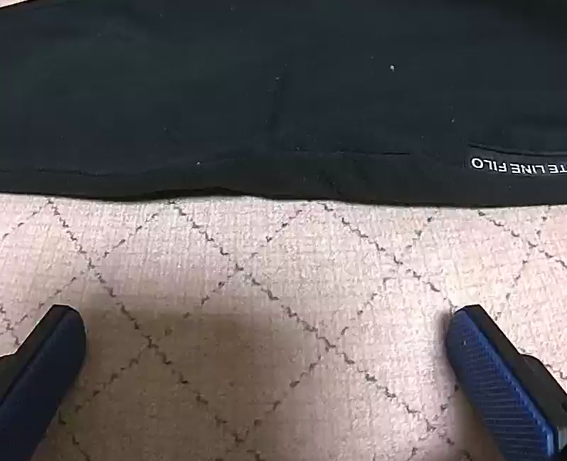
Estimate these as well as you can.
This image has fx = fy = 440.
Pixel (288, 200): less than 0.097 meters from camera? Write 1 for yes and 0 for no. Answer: 0
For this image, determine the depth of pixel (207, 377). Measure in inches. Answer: About 4.1 inches
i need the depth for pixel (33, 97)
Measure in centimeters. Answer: About 16.2 centimeters
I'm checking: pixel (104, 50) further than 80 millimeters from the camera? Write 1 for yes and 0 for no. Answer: 1
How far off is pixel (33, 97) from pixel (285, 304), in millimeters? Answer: About 141 millimeters
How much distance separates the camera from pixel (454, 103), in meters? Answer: About 0.150 meters
